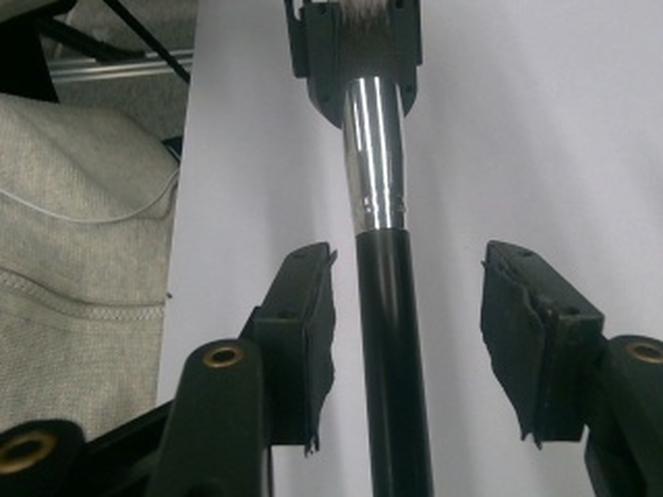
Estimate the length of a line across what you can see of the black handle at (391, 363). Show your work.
Real size ≈ 1.4 cm
Endpoints: (366, 366), (420, 361)
Size in pixels = √((420 − 366)² + (366 − 361)²) = 54 px
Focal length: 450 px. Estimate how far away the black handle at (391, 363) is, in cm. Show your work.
Depth = focal length × real size / size in pixels = 450 × 1.4 / 54 = 11.7 cm
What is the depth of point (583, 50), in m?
0.28
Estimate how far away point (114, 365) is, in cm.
22.1
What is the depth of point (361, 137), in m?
0.14
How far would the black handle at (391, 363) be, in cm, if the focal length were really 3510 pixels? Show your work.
Depth = focal length × real size / size in pixels = 3510 × 1.4 / 54 = 91.0 cm
